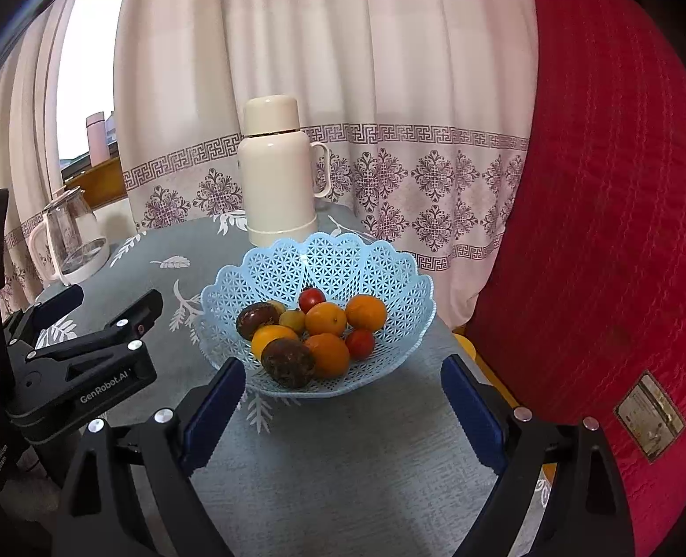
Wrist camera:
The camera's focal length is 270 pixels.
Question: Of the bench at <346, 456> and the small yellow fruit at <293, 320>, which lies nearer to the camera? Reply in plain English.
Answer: Looks like the bench.

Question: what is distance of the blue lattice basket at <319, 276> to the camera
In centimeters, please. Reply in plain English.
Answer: Somewhere near 32.2 centimeters.

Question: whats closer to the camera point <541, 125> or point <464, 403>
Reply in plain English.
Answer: Point <464, 403>.

